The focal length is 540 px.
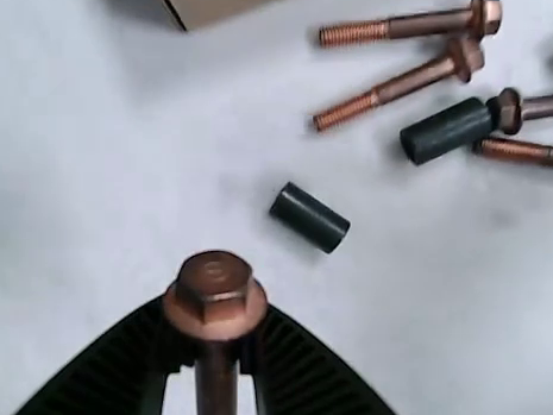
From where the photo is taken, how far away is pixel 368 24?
240 mm

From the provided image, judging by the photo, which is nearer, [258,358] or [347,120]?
[258,358]

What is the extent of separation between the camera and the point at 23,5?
0.248 m

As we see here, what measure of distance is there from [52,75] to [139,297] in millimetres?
114

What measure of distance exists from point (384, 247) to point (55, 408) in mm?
192

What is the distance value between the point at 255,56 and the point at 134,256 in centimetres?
11.0

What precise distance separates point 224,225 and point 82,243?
7.0 centimetres

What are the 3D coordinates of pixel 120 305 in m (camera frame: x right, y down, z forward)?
(-0.077, 0.048, 0.258)

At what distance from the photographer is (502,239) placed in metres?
0.257

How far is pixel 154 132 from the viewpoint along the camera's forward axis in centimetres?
25.3

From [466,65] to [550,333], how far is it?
0.130 metres

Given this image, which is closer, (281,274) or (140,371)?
(140,371)

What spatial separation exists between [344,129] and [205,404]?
0.532 feet

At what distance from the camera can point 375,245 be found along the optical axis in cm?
25.7

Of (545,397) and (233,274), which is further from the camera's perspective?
(545,397)

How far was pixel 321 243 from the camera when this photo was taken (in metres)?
0.246

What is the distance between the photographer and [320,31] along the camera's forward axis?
0.243 metres

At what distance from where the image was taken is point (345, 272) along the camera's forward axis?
10.14 inches

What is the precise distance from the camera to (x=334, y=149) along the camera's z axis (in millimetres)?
254

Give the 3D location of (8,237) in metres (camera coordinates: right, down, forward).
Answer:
(-0.131, 0.014, 0.256)

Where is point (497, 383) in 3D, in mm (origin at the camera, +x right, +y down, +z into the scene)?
(104, 83, 260)
